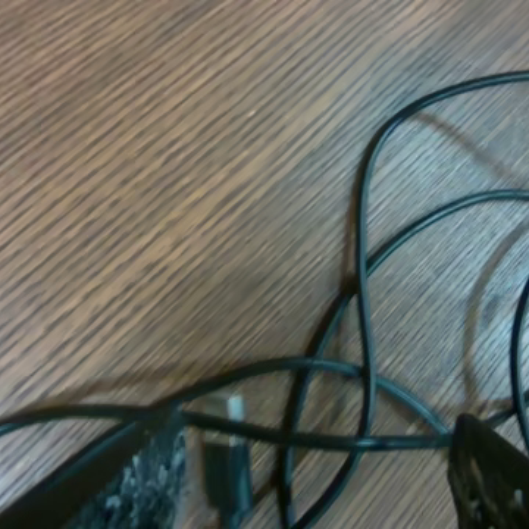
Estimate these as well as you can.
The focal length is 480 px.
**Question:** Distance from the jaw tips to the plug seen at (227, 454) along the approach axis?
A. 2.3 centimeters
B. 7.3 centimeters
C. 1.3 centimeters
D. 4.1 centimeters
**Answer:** A

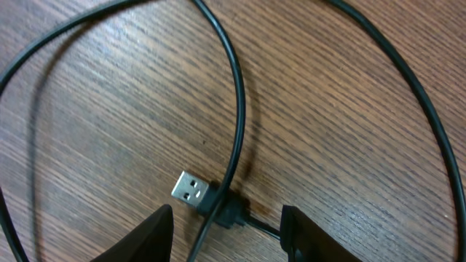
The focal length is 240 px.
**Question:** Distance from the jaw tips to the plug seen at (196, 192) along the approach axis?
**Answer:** 1.4 centimeters

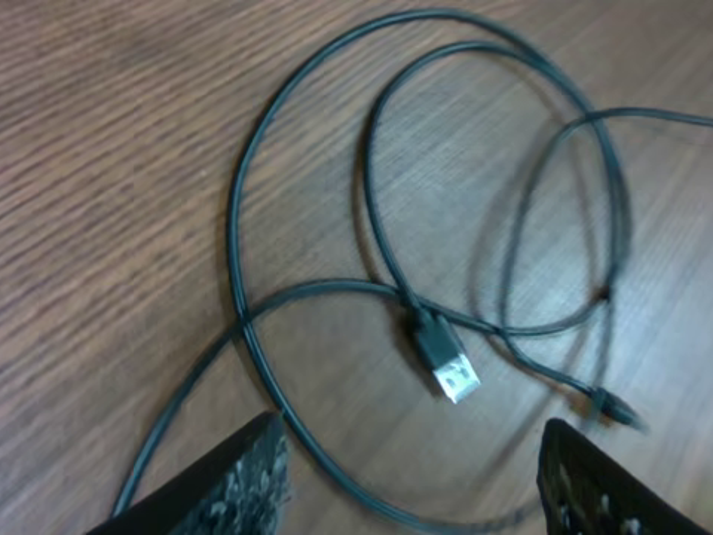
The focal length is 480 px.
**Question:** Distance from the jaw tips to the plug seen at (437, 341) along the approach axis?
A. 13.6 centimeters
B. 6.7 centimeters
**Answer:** B

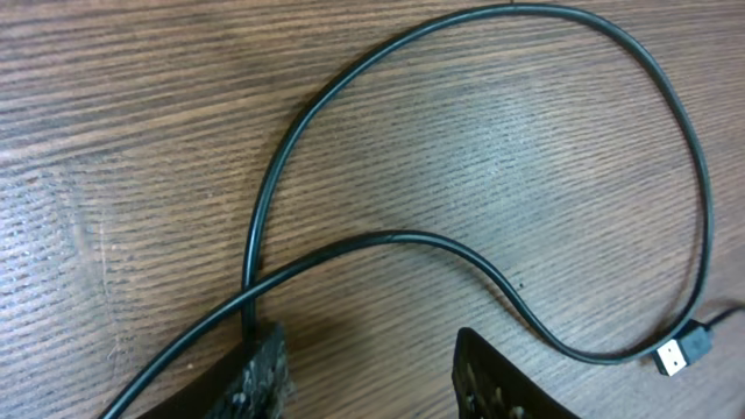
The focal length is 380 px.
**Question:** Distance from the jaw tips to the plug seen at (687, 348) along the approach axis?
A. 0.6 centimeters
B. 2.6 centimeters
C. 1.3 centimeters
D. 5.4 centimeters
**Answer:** D

